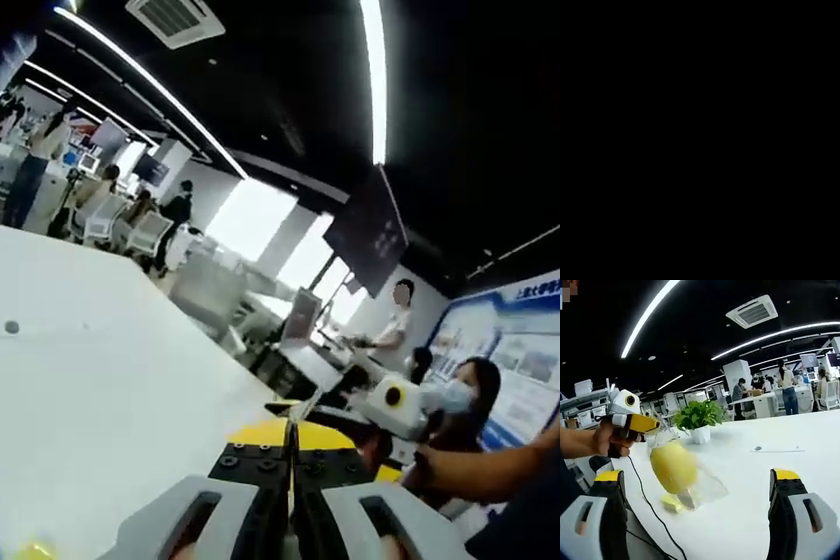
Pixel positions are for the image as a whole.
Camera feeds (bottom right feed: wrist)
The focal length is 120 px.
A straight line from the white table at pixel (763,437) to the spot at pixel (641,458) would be 0.92 m long.
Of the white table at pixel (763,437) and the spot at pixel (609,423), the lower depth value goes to the spot at pixel (609,423).
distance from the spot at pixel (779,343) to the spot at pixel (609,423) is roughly 5.85 m
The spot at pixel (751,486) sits 0.34 m from the camera.
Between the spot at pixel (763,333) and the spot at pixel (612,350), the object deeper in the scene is the spot at pixel (763,333).
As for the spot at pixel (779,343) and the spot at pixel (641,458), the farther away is the spot at pixel (779,343).
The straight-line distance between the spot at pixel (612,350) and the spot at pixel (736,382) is 5.15 m.
